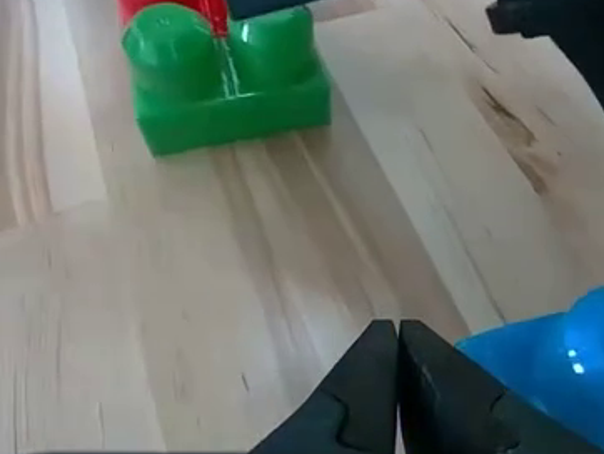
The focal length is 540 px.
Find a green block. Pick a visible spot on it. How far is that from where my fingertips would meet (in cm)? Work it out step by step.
Where the fingertips would meet: pixel (400, 347), depth ≈ 11.0 cm
Green block: pixel (234, 89), depth ≈ 17.2 cm
Forward = object depth - fingertip depth = 17.2 - 11.0 = 6.2 cm
Right of the fingertips ≈ -4.7 cm
Down from the fingertips ≈ -7.1 cm
Distance = √(forward² + right² + down²) = √(6.2² + (-4.7)² + (-7.1)²) = 10.5 cm
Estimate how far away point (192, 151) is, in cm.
18.4
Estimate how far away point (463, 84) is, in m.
0.20
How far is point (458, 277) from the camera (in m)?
0.16
